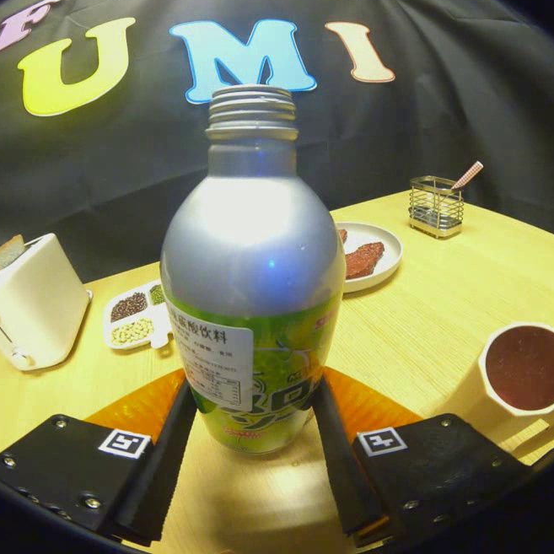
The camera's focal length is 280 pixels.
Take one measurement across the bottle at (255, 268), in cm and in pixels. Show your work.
Physical size ≈ 5.7 cm
Edge pixels: (163, 247), (343, 289)
Size in the image = √((343 − 163)² + (289 − 247)²) = 185 px
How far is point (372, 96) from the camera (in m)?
0.60
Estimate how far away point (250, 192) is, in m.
0.07
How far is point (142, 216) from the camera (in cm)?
55.5
